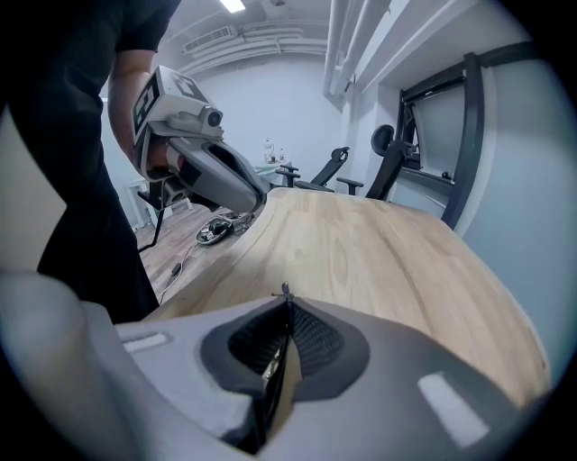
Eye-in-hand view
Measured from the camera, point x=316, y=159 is 2.266 m away.
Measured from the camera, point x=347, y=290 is 0.162 m away.
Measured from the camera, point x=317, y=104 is 1.816 m away.
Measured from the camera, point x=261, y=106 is 1.957 m away.
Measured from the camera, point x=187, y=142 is 0.099 m away.
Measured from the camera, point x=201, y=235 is 1.366 m away.
